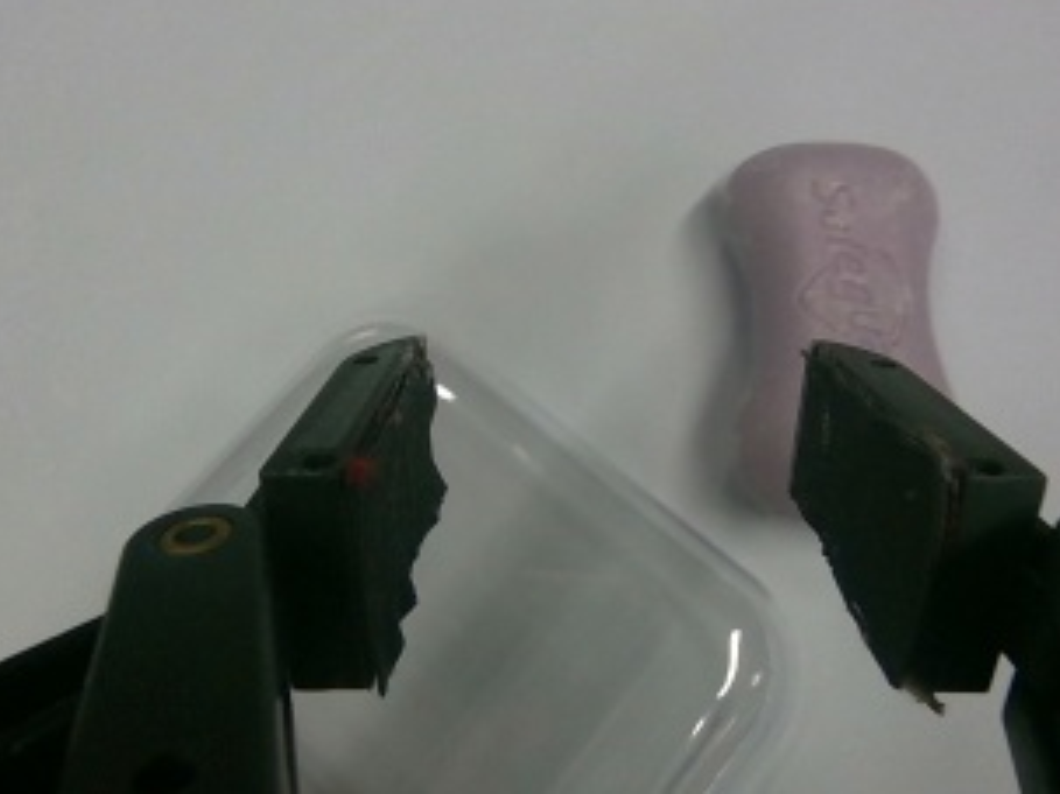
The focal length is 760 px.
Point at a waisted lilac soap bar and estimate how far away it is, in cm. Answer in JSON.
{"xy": [830, 204], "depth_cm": 17.5}
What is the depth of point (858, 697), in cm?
16.9
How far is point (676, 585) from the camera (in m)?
0.178
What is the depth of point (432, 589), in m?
0.181
